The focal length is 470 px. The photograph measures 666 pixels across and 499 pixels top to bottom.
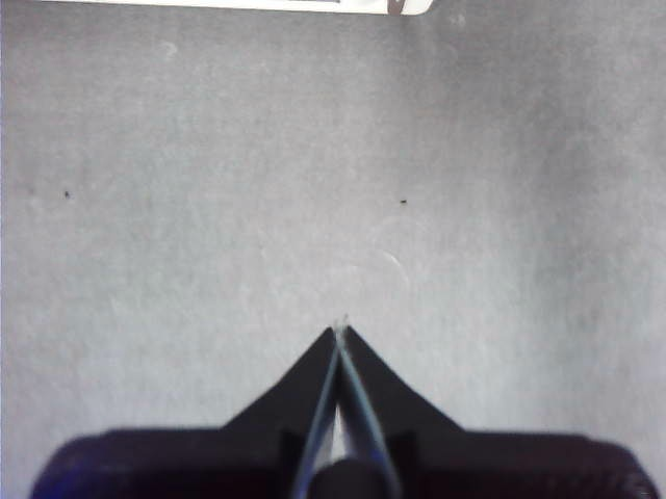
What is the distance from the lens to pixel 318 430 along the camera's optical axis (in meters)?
0.088

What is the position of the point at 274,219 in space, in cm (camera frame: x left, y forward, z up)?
(5.1, 35.7, 2.1)

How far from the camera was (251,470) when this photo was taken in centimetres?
5.3

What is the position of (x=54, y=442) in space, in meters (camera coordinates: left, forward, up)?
(0.204, 0.335, -0.139)

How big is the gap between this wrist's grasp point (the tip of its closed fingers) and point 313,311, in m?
0.227

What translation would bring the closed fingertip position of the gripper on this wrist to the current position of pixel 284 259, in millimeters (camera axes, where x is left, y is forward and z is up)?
(43, 223, 17)

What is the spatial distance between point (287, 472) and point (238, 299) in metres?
0.299

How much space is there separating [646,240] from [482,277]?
14.5 cm

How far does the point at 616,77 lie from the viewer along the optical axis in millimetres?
391

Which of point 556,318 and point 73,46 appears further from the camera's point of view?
point 556,318

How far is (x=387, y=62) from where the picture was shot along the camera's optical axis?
36.9cm

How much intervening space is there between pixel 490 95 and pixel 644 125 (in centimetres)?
13.6

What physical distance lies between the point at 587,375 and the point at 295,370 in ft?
1.183

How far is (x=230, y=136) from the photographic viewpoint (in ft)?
1.159

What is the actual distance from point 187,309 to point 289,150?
5.59 inches

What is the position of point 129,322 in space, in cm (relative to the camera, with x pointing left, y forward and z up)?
(15.4, 34.3, -5.5)

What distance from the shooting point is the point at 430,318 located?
1.212 feet

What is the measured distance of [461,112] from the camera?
37.5cm

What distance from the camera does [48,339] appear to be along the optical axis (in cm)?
33.6

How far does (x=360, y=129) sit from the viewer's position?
0.365 metres

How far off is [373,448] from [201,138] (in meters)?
0.313

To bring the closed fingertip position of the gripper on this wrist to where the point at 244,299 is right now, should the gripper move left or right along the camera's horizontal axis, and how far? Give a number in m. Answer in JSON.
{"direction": "left", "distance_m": 0.073}

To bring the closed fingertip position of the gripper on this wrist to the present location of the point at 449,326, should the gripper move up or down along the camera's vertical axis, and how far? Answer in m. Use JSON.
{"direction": "down", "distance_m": 0.037}

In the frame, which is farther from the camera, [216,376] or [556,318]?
[556,318]
